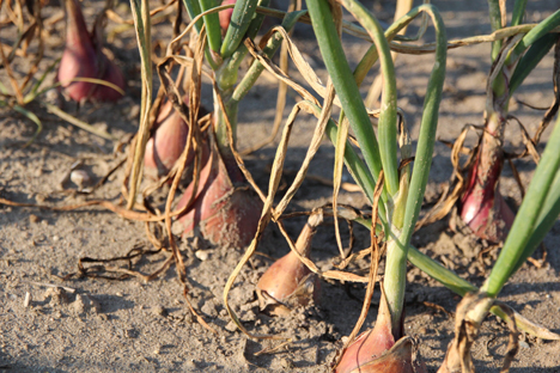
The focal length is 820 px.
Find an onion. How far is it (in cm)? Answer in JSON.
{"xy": [486, 194], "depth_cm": 59.8}
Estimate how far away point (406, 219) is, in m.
0.460
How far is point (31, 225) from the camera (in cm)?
60.4
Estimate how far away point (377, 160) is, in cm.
46.6
